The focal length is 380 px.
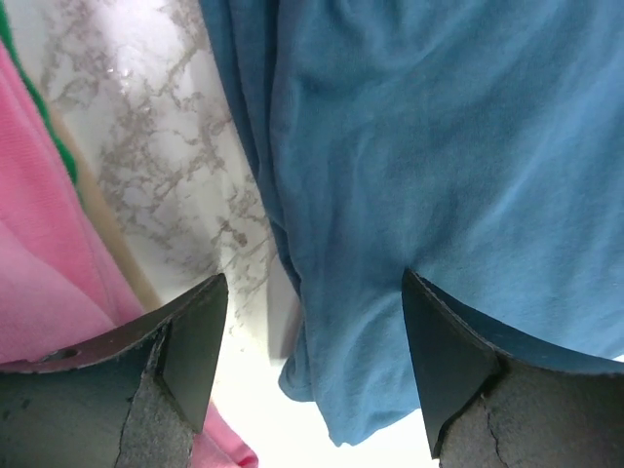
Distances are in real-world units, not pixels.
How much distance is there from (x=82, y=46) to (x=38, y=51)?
0.038ft

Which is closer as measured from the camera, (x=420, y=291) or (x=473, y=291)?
(x=420, y=291)

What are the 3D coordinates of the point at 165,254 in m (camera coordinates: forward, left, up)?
(0.145, 0.058, -0.007)

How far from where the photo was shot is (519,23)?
12.1 centimetres

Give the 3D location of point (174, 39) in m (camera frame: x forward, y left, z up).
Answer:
(0.115, 0.044, 0.060)

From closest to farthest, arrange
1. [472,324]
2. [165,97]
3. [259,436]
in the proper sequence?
[472,324] → [165,97] → [259,436]

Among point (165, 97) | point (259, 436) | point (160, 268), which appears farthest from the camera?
point (259, 436)

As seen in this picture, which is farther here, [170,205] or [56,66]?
[170,205]

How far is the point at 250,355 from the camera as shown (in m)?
0.177

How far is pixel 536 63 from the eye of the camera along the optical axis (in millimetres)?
127

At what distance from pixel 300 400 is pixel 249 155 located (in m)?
0.110

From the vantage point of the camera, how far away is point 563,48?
0.411ft

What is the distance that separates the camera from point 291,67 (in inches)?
4.49

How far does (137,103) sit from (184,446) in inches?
4.04

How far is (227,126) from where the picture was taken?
0.428 feet

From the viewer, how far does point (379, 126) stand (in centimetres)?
13.2

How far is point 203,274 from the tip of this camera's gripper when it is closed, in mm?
44

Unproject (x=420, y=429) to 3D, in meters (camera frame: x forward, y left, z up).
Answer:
(0.239, -0.065, -0.122)

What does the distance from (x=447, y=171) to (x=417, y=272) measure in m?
0.040

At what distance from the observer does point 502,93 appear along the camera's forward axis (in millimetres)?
131

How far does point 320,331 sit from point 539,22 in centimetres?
12.9

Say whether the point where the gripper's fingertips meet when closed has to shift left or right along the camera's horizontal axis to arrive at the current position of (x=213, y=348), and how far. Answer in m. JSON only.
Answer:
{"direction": "left", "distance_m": 0.034}

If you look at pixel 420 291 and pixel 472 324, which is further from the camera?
pixel 420 291

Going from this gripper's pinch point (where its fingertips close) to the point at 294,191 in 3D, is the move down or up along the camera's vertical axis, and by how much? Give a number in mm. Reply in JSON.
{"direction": "up", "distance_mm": 33}

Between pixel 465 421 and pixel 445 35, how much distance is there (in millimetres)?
113

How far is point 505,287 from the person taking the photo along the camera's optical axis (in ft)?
0.511

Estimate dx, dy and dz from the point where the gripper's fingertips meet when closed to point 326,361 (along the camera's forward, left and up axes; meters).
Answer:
(0.001, -0.005, -0.031)
